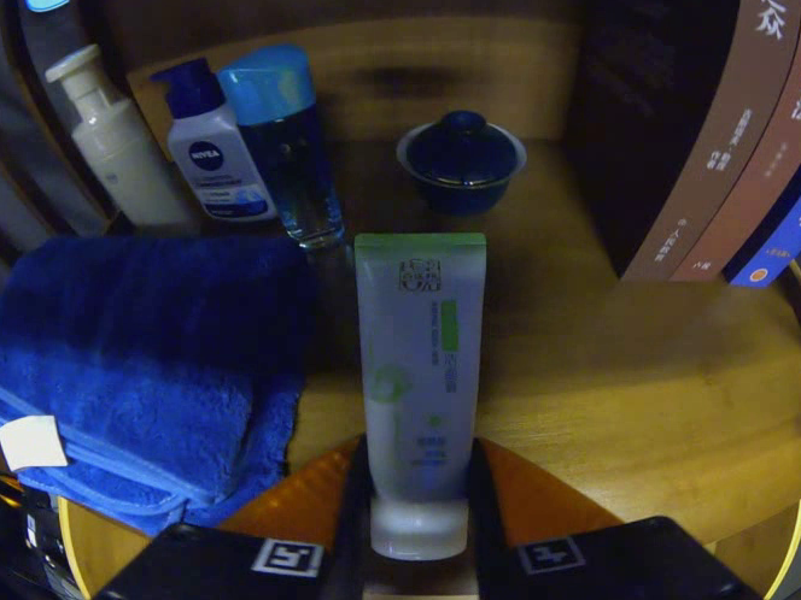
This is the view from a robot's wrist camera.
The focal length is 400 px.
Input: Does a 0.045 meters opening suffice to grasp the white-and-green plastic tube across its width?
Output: Yes
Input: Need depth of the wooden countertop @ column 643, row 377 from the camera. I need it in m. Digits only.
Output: 0.177
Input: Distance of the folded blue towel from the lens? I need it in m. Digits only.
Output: 0.128
